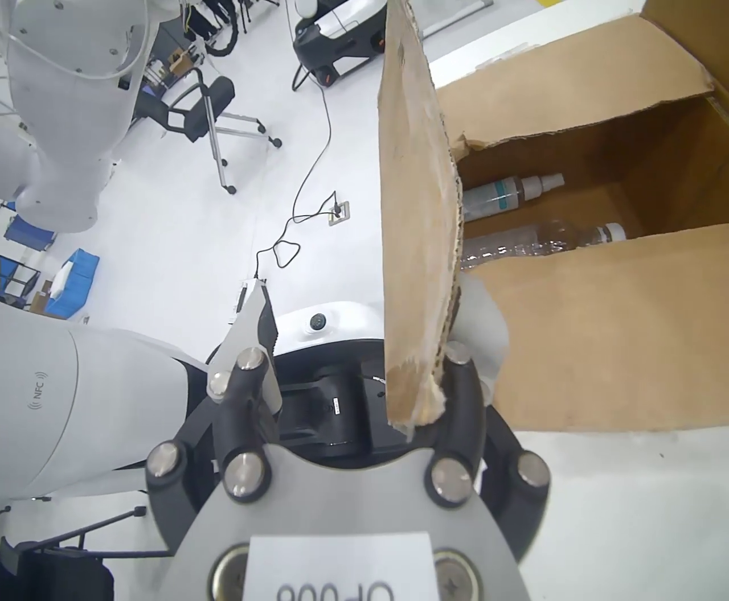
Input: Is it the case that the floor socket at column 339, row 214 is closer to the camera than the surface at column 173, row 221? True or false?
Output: true
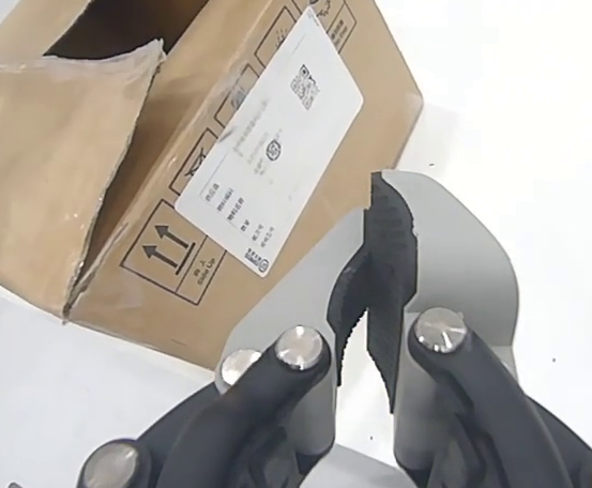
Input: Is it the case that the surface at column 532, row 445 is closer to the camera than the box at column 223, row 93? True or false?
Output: true
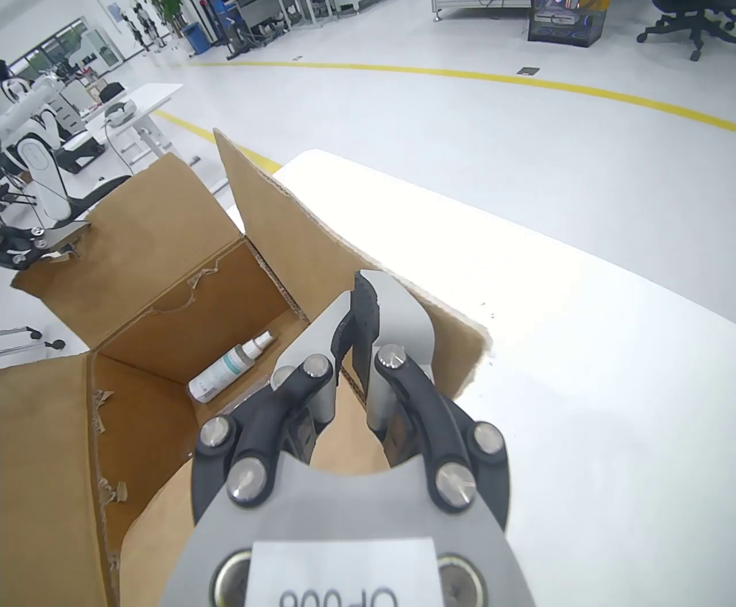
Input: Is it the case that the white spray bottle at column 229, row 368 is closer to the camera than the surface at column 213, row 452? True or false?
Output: false
